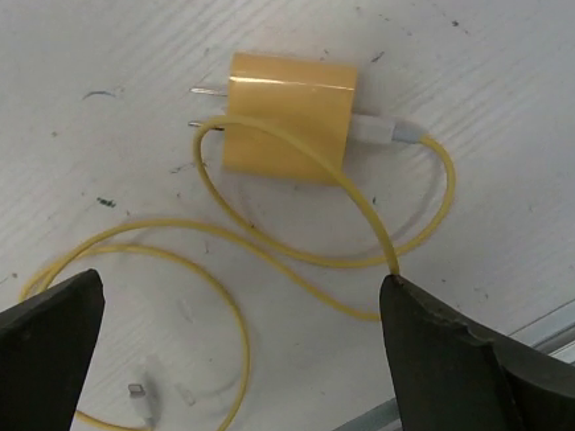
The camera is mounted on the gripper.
Operator: Say which is nearer to the lens: pixel column 35, row 288 or pixel column 372, row 3. Format: JSON
Robot: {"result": "pixel column 372, row 3"}
Operator: What's the camera depth reading for pixel column 135, row 230, in cm? Format: JSON
Robot: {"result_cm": 22.1}
Operator: farther from camera: pixel column 8, row 127 than pixel column 66, row 417? Format: JSON
Robot: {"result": true}
Operator: What's the distance to pixel column 102, row 15 from the camera position, in cm? Format: JSON
Robot: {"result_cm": 19.2}
Operator: What's the spatial distance between pixel column 66, row 417 and pixel column 372, row 3, in cm? Format: JSON
Robot: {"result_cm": 16.2}
Operator: What distance separates pixel column 135, row 230 from pixel column 35, row 288, in cm? Format: JSON
Robot: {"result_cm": 6.0}
Operator: What is the distance between the camera and pixel column 45, row 81, in cm? Format: JSON
Robot: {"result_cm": 20.2}
